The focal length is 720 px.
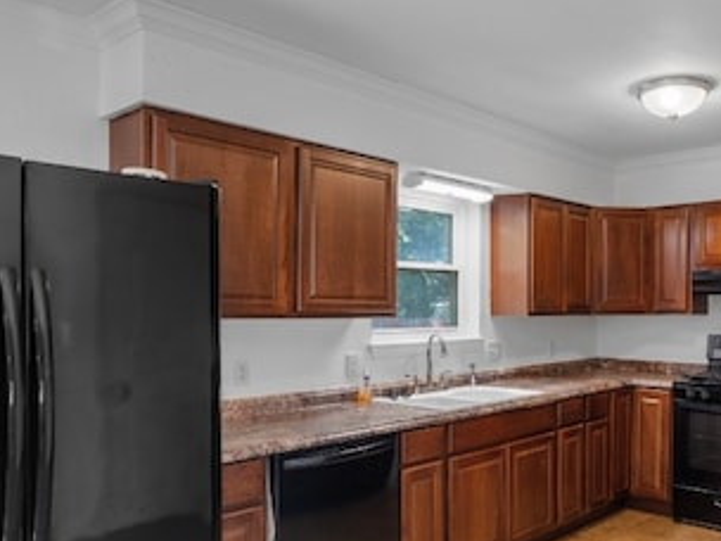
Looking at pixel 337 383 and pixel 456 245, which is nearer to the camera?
pixel 337 383

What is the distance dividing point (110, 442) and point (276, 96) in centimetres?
171

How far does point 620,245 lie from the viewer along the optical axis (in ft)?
16.5

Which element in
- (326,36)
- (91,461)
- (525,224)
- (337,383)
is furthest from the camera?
(525,224)

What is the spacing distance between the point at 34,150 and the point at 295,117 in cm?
101

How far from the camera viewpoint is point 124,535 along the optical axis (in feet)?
7.02

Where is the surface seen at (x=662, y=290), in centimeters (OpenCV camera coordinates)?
(216, 14, 485)

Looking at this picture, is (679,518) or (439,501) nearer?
(439,501)

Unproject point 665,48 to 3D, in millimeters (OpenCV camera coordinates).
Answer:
(1342, -976, 3032)

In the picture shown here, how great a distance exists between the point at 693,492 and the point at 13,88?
413 cm

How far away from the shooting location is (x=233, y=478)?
2678mm

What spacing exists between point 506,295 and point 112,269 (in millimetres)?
2937

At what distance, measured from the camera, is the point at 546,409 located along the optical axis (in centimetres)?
400

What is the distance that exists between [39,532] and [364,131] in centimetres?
227

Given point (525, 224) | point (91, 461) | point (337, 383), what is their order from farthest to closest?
point (525, 224), point (337, 383), point (91, 461)

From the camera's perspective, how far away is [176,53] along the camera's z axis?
2999mm

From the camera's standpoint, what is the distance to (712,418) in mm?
4164

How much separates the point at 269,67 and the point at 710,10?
182cm

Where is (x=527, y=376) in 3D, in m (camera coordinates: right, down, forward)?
(1.18, 0.74, 4.90)

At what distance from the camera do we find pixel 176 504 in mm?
2232

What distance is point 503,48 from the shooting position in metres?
3.18

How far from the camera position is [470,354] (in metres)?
4.59
